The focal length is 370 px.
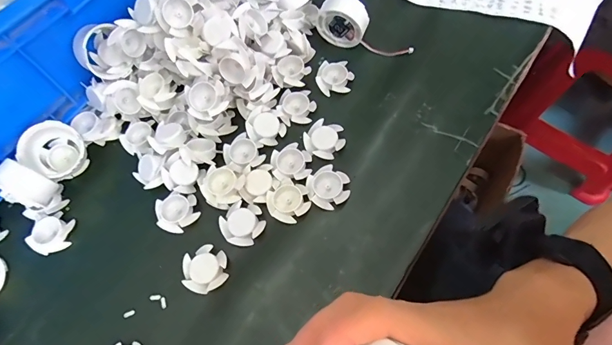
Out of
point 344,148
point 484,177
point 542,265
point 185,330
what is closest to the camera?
point 542,265

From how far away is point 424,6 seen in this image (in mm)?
435

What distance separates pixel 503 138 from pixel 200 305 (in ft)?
2.613

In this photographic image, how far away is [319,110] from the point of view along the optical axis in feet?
1.311

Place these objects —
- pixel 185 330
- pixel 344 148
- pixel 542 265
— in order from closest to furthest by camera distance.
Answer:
pixel 542 265 < pixel 185 330 < pixel 344 148

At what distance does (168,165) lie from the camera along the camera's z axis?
371 millimetres

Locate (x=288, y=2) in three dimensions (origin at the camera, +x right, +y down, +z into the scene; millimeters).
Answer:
(-19, -191, 420)

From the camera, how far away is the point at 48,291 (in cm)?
36.0

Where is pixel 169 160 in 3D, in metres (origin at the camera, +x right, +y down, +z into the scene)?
(-0.136, -0.011, 0.372)

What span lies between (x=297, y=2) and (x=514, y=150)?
698 millimetres

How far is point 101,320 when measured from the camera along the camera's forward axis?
0.341 metres

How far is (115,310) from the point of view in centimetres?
34.2

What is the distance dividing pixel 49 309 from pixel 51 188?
0.370 ft

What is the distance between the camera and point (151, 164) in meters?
0.372

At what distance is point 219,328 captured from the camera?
0.322m

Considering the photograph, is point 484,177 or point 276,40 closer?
point 276,40

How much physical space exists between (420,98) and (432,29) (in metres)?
0.089

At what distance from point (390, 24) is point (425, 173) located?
0.611 feet

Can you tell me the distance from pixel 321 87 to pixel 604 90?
3.938ft

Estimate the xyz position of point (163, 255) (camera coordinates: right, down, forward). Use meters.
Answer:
(-0.136, 0.079, 0.358)

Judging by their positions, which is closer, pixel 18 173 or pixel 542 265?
pixel 542 265

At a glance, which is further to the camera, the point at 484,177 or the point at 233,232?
the point at 484,177

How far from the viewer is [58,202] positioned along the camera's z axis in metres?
0.384
